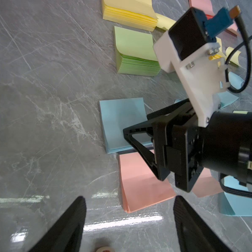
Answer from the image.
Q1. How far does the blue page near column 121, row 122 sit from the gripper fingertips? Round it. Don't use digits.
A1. Fourteen centimetres.

